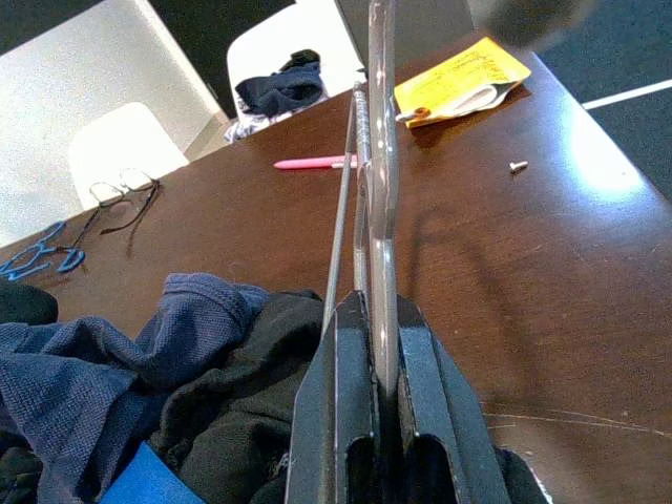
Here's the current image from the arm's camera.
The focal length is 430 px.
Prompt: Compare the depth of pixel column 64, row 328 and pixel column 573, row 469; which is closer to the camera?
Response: pixel column 573, row 469

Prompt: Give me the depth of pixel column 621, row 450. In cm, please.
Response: I'd estimate 17.2 cm.

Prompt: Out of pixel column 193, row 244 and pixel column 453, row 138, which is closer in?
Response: Pixel column 453, row 138.

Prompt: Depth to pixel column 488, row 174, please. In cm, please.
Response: Close to 33.7 cm.

